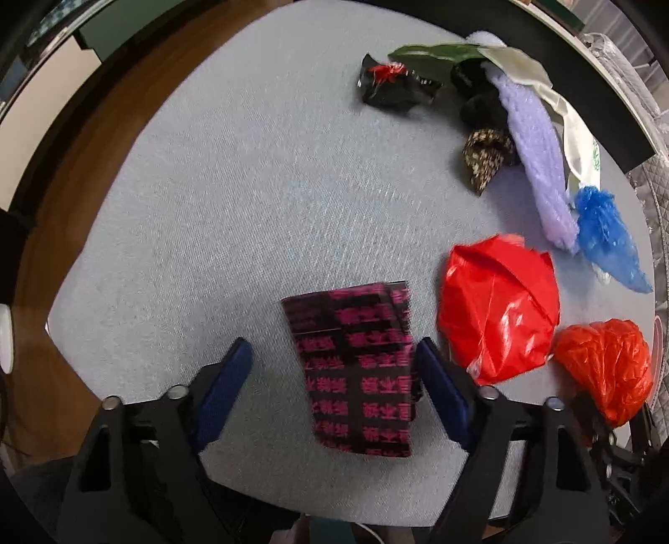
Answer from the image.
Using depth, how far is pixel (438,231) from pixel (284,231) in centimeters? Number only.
7.2

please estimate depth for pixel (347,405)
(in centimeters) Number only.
8.5

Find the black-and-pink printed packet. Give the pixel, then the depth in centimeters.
(356,368), 8.4 centimetres

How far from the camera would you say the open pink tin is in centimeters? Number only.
No open pink tin in view.

